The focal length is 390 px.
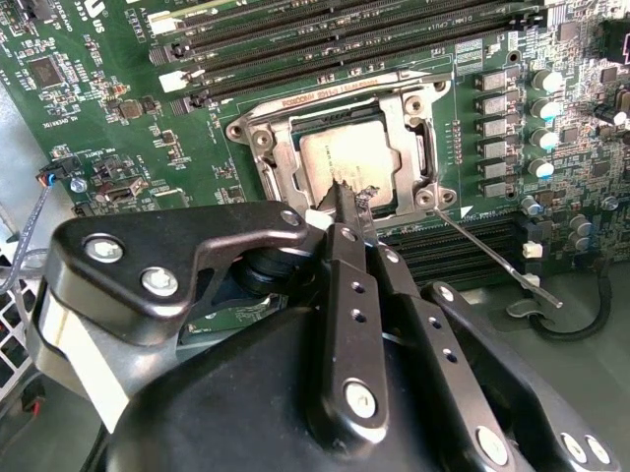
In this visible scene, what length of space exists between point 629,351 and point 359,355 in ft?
0.57

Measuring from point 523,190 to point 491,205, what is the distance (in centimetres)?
1.6

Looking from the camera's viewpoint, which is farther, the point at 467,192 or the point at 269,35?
the point at 467,192

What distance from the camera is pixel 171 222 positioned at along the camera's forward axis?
85mm

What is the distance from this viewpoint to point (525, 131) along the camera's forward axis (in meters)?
0.18

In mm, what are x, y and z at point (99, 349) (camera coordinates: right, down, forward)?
(-36, 20, 65)

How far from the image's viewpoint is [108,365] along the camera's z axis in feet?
0.21

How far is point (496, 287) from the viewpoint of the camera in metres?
0.23

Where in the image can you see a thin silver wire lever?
[497, 258]

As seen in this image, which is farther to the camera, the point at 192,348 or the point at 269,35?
the point at 192,348

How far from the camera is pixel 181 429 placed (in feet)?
0.17

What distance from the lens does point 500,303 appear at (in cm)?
22.0

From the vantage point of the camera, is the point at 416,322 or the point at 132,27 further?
the point at 132,27

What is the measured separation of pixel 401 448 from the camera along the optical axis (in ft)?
0.22

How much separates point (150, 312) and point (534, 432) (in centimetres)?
8.3

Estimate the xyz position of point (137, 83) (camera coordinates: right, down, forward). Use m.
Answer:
(-0.079, -0.067, 0.172)

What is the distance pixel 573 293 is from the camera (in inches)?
8.25

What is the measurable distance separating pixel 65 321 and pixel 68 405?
200 millimetres

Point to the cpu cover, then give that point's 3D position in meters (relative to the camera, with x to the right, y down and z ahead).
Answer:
[278,162], at (-0.017, -0.033, 0.182)
